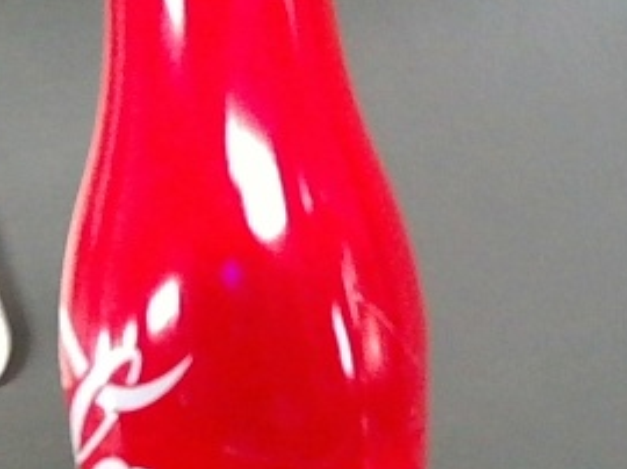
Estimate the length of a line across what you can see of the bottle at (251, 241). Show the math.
Actual span ≈ 4.5 cm
Edges: (68, 241), (407, 241)
Apparent span = 407 − 68 = 339 px
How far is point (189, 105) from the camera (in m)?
0.11
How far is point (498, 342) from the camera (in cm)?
50.1
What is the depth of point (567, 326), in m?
0.50
